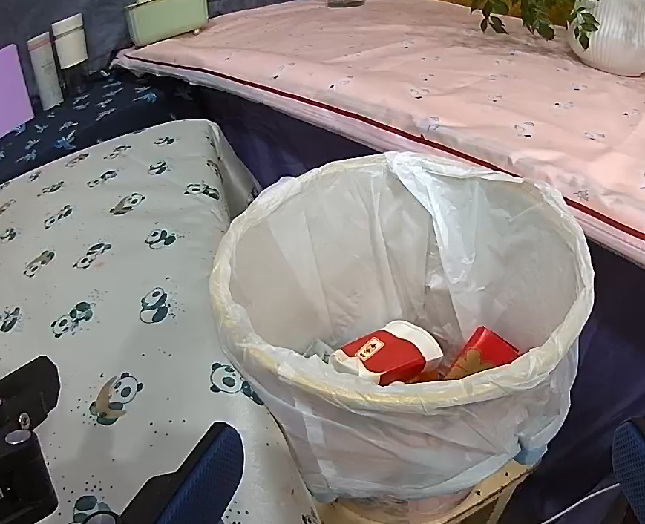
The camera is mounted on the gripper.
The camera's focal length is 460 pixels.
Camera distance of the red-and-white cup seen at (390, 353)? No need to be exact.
~411 mm
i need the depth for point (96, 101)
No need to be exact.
~891 mm
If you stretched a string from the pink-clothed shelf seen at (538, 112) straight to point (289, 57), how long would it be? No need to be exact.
~328 mm
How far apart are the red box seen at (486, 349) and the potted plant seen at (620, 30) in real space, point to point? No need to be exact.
~510 mm
